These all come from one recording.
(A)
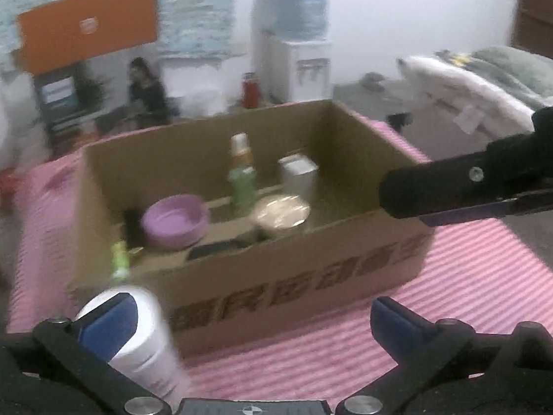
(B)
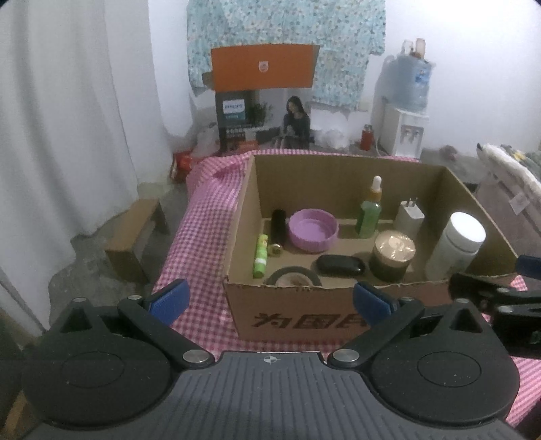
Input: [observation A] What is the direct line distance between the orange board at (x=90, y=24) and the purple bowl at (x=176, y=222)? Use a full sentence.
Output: The actual distance between the orange board at (x=90, y=24) and the purple bowl at (x=176, y=222) is close to 85.6 centimetres.
